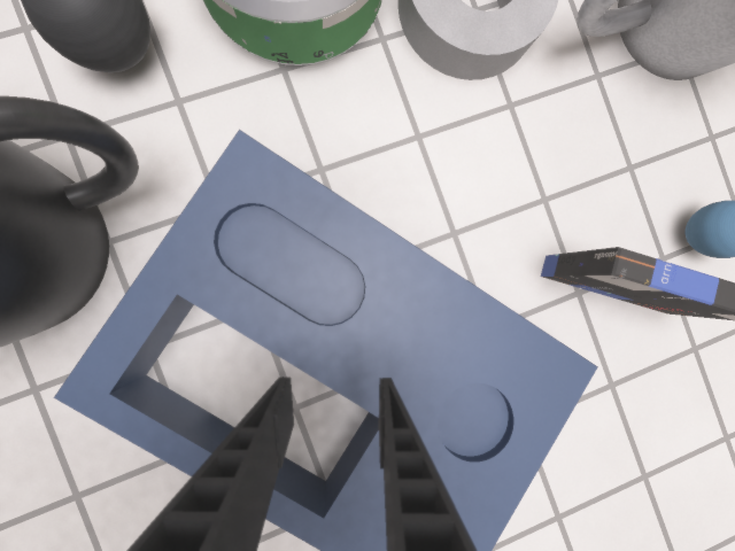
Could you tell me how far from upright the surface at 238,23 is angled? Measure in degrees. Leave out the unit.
0
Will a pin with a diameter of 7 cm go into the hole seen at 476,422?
no
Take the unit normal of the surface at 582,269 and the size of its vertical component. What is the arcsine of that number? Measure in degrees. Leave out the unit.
0
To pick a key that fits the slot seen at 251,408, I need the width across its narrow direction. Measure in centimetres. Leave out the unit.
4
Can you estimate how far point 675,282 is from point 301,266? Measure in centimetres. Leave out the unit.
14
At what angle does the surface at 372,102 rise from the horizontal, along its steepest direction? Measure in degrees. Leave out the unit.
0
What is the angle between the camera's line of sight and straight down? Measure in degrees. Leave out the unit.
5
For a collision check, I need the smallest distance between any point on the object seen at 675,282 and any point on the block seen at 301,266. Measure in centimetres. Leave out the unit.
3
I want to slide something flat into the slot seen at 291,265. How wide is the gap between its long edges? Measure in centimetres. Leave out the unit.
3
